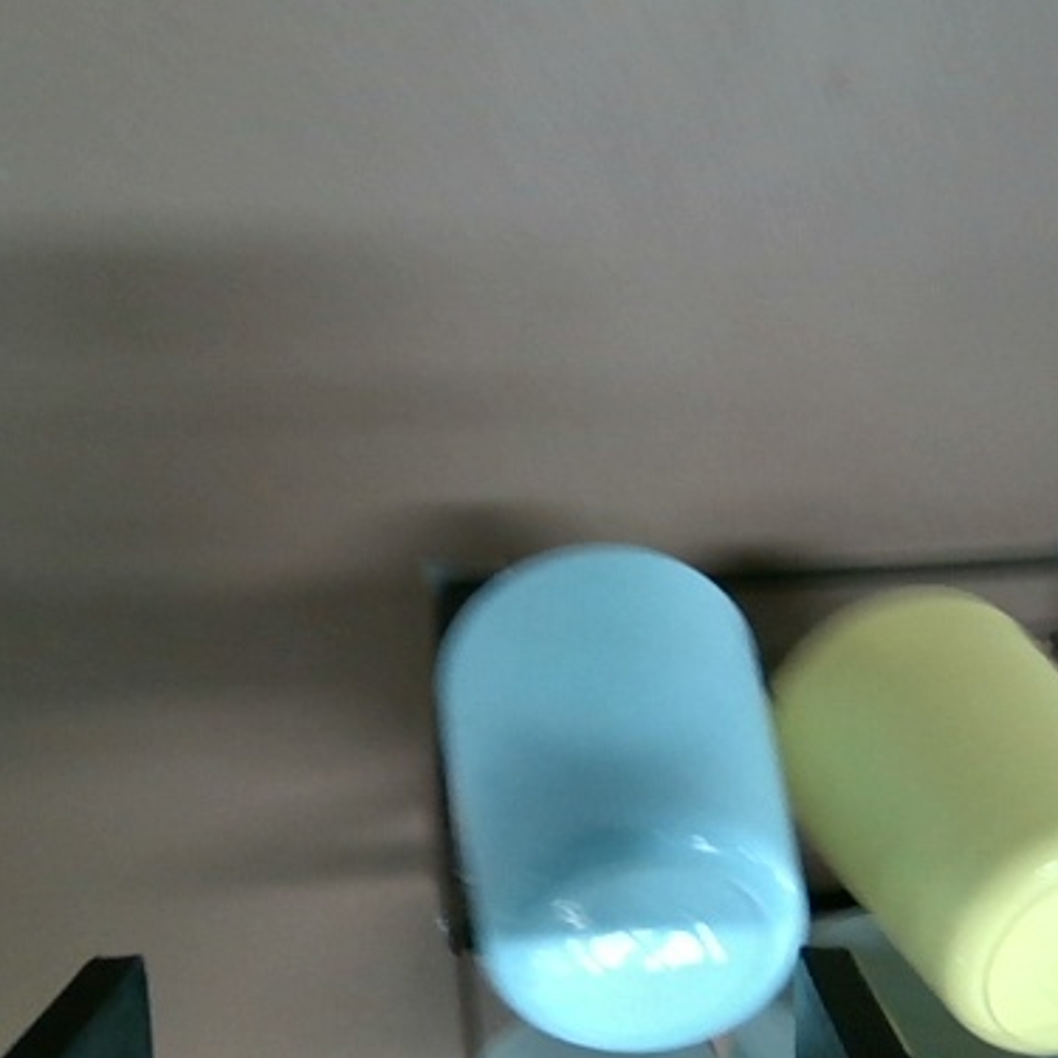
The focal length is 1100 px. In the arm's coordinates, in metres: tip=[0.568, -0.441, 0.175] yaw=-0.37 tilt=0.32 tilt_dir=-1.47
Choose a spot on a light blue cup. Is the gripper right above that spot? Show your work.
Light blue cup: pixel (607, 788)
Going straight down, the gripper lands at: (441, 701)
Error right in the image: about 0.028 m
Error up in the image: about 0.005 m (measured parallel to the ground, though from here the point appears below the landing spot)
Image right, in the arm's axes = (cos(yaw), sin(yaw)) = (cos(-0.37), sin(-0.37)) = (0.932, -0.362)
Image up, in the arm's axes = (-sin(yaw), cos(yaw)) = (0.362, 0.932)
Move = error right * image right + error up * image up = 0.028 * (0.932, -0.362) + 0.005 * (0.362, 0.932) = (0.028, -0.005) m
New position = tip + move = (0.568, -0.441) + (0.028, -0.005) = (0.596, -0.446) m
Distance to move = sqrt(0.028^2 + (-0.005)^2) = 0.028 m
Lined up (within 0.02 m)? 0.028 >= 0.02, so no
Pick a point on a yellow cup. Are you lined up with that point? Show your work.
Yellow cup: pixel (988, 819)
Going straight down, the gripper lands at: (441, 701)
Error right in the image: about 0.103 m
Error up in the image: about -0.009 m
Image right, in the arm's axes = (cos(yaw), sin(yaw)) = (cos(-0.37), sin(-0.37)) = (0.932, -0.362)
Image up, in the arm's axes = (-sin(yaw), cos(yaw)) = (0.362, 0.932)
Move = error right * image right + error up * image up = 0.103 * (0.932, -0.362) + (-0.009) * (0.362, 0.932) = (0.093, -0.046) m
New position = tip + move = (0.568, -0.441) + (0.093, -0.046) = (0.661, -0.487) m
Distance to move = sqrt(0.093^2 + (-0.046)^2) = 0.104 m
Lined up (within 0.02 m)? 0.104 >= 0.02, so no
